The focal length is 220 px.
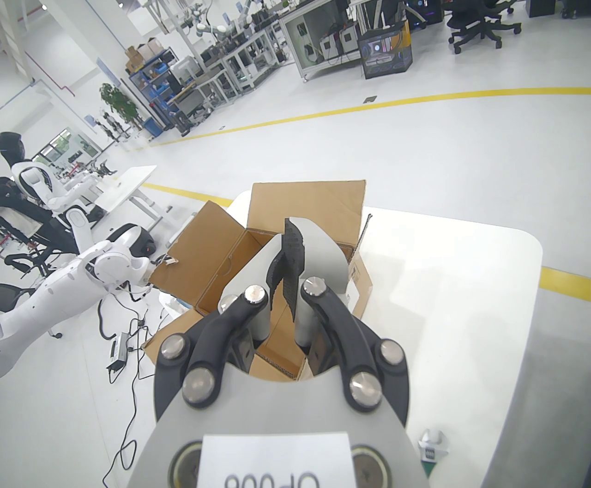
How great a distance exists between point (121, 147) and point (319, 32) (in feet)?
17.436

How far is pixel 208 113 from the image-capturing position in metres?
4.864

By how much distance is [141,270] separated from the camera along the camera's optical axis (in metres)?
0.568

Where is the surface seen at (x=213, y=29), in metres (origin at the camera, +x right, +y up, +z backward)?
(-1.442, 4.075, -4.120)

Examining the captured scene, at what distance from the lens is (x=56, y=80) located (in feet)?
13.738

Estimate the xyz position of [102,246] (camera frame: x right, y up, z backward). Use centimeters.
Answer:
(-43.9, -2.5, -51.3)

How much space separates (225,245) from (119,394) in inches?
64.02

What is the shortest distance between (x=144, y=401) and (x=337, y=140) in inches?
100.48

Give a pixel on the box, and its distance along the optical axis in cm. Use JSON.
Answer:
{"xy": [211, 251], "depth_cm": 56.3}

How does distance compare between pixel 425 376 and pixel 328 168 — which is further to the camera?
pixel 328 168

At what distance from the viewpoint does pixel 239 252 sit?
603mm

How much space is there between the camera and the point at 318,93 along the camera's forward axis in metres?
3.087

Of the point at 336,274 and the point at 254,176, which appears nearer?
the point at 336,274

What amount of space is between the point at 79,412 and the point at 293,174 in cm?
250.7

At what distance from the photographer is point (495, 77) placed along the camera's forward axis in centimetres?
170.1

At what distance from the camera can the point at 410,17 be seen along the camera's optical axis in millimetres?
2782

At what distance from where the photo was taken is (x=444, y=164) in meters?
1.434

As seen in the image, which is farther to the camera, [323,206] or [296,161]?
[296,161]
